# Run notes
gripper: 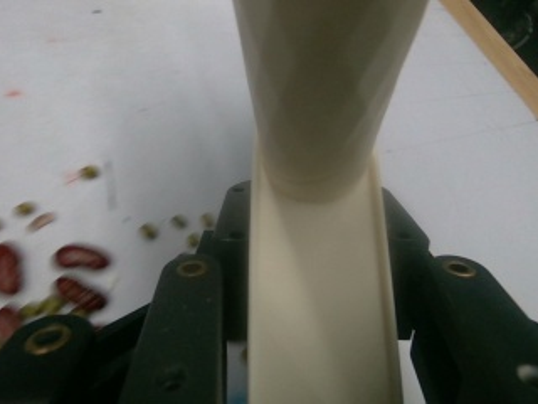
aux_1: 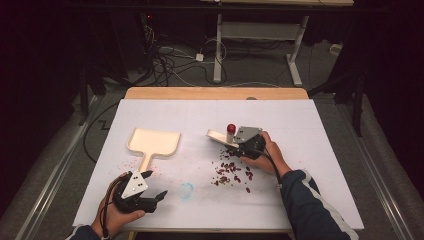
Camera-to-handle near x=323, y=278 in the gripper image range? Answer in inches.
3.0 in
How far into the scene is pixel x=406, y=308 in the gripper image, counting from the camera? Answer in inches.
3.0 in
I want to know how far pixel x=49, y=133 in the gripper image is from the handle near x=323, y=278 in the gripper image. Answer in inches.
4.7 in
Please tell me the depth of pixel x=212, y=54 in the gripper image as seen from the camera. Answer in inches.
7.4 in
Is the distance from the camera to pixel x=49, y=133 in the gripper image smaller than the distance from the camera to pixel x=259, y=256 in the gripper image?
nope
